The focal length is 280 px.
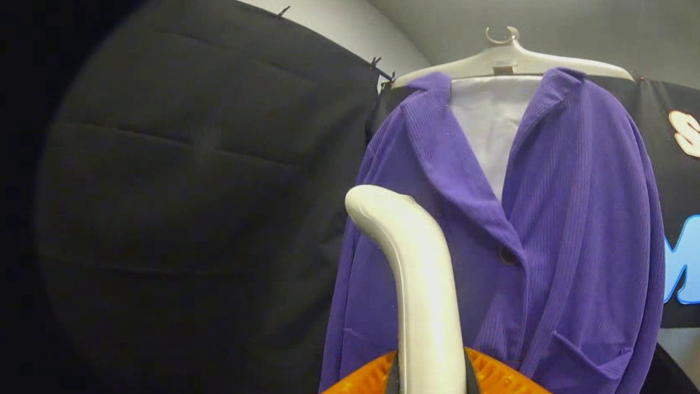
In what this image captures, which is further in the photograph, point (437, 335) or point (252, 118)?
point (252, 118)

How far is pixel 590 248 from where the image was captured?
0.544ft

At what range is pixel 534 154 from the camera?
22.7cm

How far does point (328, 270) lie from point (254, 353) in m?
0.401

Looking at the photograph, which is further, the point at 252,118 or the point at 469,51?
the point at 469,51

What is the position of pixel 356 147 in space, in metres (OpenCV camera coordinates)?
(0.019, -0.232, 1.121)

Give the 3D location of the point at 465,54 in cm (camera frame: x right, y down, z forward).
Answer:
(114.3, -194.1, 257.2)

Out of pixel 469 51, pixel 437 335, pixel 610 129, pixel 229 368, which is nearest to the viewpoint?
pixel 437 335

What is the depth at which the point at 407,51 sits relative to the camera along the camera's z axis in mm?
2509

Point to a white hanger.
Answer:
(511, 62)

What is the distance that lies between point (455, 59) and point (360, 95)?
2.344 metres

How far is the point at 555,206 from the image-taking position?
7.77 inches

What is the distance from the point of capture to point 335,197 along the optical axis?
99.5 cm

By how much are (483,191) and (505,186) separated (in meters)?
0.025

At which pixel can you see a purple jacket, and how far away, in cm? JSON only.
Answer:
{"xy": [557, 254], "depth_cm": 17.9}

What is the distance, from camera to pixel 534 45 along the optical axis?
6.416 ft

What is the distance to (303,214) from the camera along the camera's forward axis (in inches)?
35.29

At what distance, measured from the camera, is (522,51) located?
310mm

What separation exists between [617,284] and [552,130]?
0.189m

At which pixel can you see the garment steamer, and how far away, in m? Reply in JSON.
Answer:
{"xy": [423, 322], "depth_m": 0.106}
